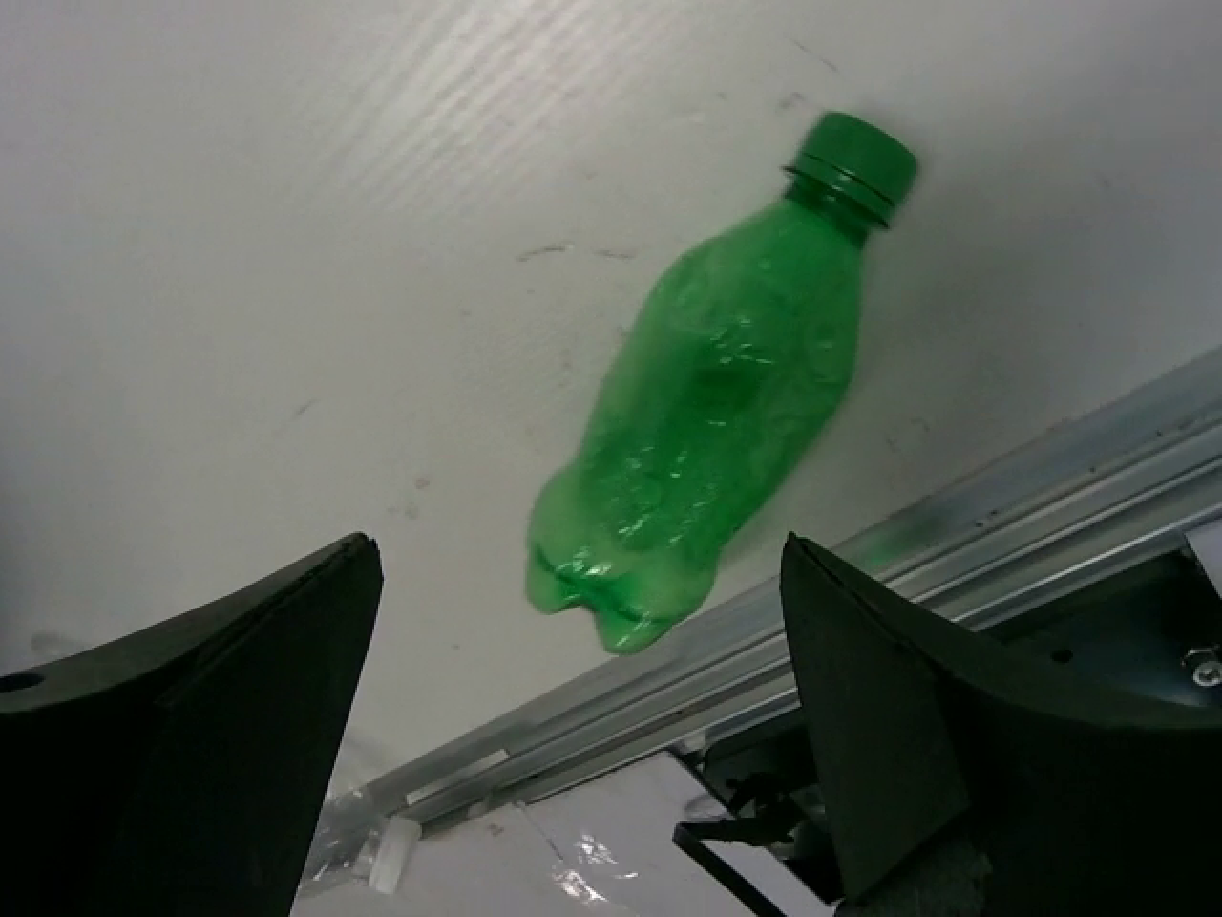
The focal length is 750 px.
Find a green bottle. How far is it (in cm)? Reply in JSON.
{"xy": [715, 409], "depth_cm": 19.3}
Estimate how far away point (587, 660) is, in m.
0.313
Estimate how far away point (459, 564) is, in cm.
30.0
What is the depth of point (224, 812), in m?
0.090
